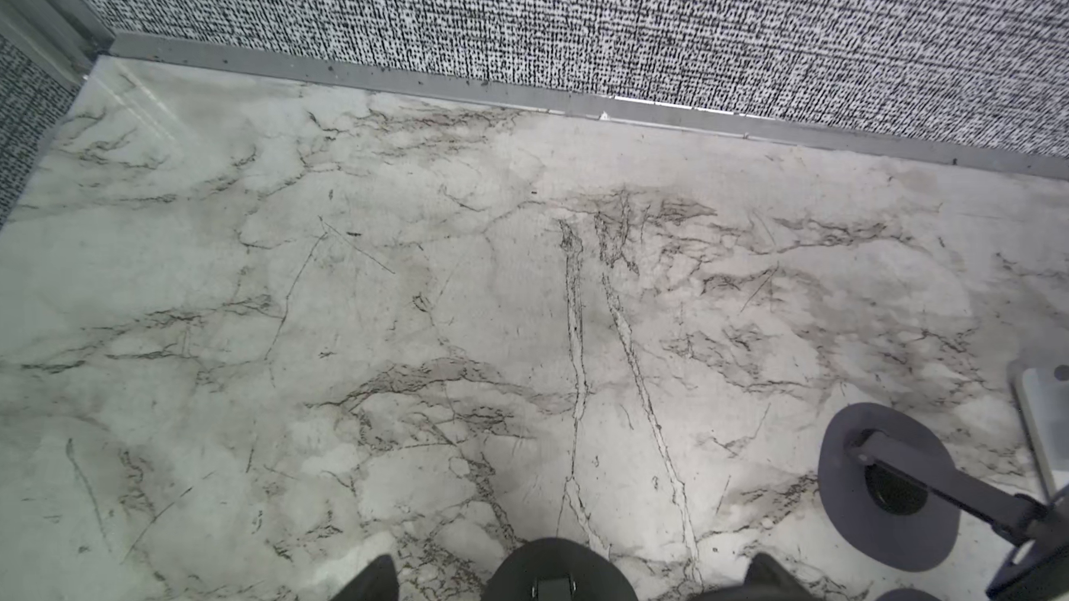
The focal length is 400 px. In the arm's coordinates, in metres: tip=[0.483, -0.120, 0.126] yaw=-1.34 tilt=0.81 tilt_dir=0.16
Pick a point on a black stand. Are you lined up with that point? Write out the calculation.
Black stand: at (519, 578)
Going straight down, the gripper lands at: (565, 581)
Gap right in the image ≈ -0.013 m
Gap up in the image ≈ -0.016 m
Image right, in the arm's axes = (cos(yaw), sin(yaw)) = (cos(-1.34), sin(-1.34)) = (0.229, -0.973)
Image up, in the arm's axes = (-sin(yaw), cos(yaw)) = (0.973, 0.229)
Move = gap right · image right + gap up · image up = -0.013 · (0.229, -0.973) + (-0.016) · (0.973, 0.229) = (-0.019, 0.009) m
Goal = tip + move = (0.483, -0.120) + (-0.019, 0.009) = (0.464, -0.111) m
Length of the move = √((-0.019)² + 0.009²) = 0.021 m
Lined up (within 0.02 m)? 0.021 ≥ 0.02, so no
